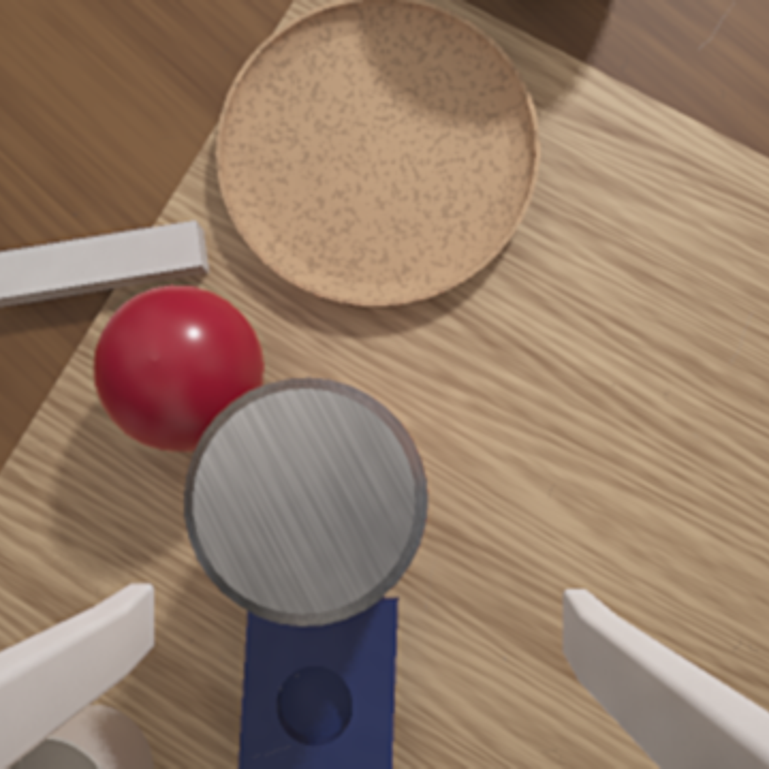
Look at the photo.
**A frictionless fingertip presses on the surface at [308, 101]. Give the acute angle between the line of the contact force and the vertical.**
0°

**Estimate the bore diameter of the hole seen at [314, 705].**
0.031 m

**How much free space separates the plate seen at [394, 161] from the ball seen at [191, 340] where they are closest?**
0.027 m

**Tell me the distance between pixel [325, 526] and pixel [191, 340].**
0.096 m

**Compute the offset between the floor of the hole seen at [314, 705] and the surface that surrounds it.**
0.010 m

